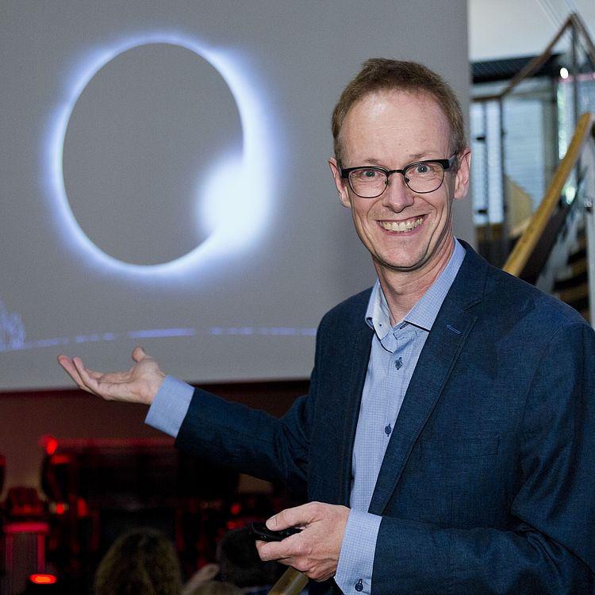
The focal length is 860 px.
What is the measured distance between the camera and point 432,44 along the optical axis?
379 cm

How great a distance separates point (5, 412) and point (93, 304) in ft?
8.94

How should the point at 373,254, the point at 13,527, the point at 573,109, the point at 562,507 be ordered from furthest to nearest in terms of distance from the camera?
the point at 13,527, the point at 573,109, the point at 373,254, the point at 562,507

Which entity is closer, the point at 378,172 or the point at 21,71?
the point at 378,172

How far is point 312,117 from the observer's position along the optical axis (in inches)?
155

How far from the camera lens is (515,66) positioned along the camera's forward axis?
923 centimetres

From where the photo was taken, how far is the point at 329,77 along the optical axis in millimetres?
3916

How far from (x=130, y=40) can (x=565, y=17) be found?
536 cm

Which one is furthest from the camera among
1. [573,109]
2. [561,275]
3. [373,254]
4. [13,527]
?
[13,527]

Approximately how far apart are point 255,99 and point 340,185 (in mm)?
2632

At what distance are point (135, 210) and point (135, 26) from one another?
0.92m

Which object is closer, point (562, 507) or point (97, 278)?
point (562, 507)

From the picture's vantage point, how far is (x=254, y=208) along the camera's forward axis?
4.04 metres

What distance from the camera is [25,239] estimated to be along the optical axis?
4.25 m

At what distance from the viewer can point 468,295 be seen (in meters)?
1.43

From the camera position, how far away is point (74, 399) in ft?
20.7

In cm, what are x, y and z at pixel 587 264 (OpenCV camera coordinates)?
(133, -15, 391)

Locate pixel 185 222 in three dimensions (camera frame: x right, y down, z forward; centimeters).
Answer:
(-53, -36, 408)

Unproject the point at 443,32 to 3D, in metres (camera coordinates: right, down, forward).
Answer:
(0.64, -1.17, 3.79)

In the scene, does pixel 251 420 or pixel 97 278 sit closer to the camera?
pixel 251 420

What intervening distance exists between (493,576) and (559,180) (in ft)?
8.44

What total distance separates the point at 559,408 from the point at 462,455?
0.17 metres

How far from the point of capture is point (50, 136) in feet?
13.9
